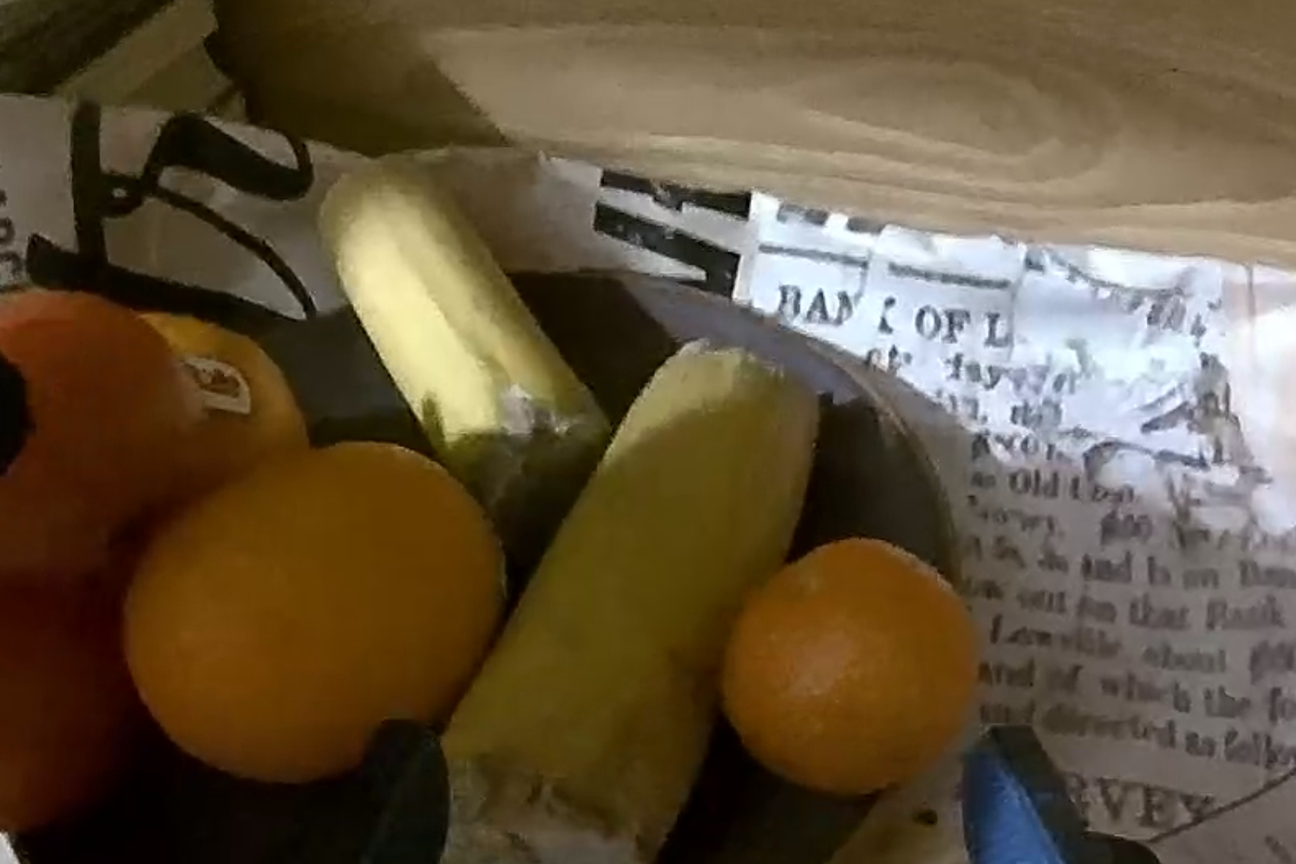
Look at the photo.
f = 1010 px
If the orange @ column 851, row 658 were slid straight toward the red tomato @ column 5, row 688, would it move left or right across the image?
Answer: left
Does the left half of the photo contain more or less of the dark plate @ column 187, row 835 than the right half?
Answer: more
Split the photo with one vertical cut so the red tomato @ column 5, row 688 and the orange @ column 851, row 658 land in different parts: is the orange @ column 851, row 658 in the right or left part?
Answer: right
